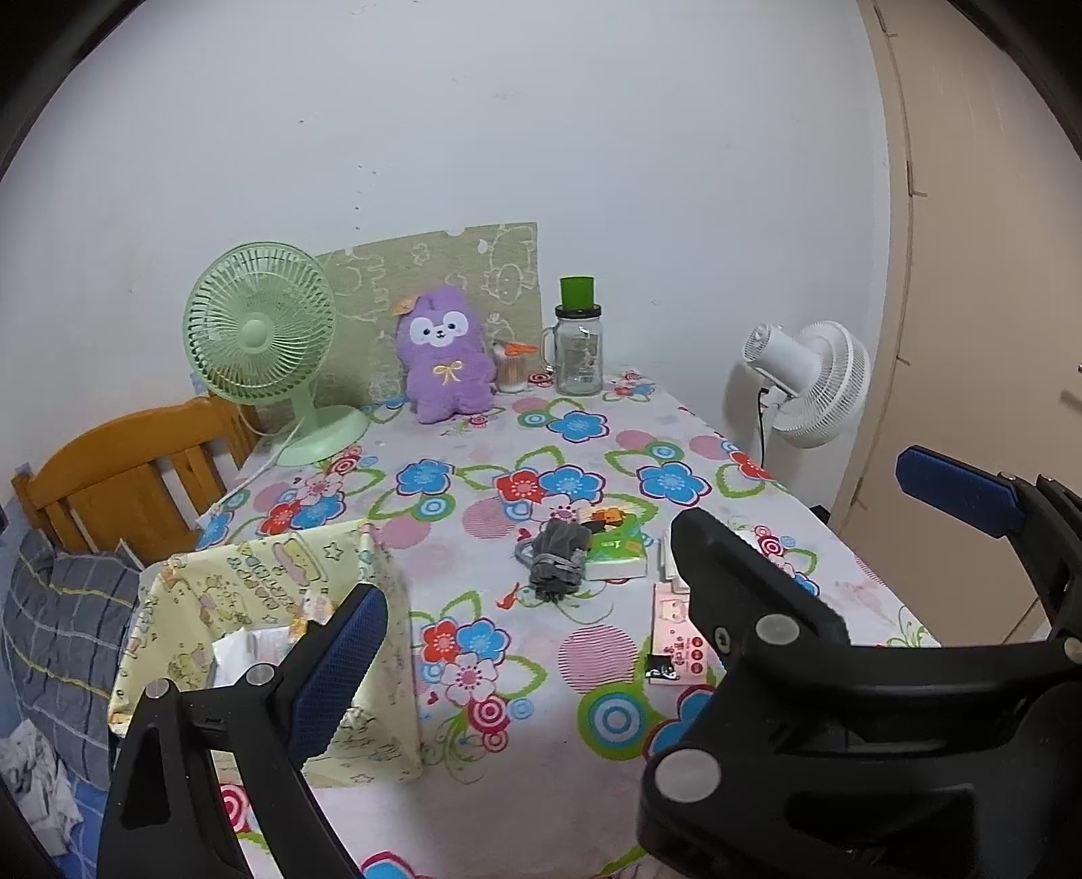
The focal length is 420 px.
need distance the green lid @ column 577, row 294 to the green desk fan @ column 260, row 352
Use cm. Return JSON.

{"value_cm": 45}

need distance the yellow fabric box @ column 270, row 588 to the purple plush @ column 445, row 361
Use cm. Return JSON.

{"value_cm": 42}

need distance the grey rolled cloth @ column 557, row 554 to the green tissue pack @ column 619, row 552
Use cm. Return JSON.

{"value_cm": 5}

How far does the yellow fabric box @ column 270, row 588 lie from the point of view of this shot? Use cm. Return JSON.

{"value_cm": 26}

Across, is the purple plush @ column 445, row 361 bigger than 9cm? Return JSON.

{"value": true}

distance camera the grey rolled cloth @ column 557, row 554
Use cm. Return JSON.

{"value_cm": 31}

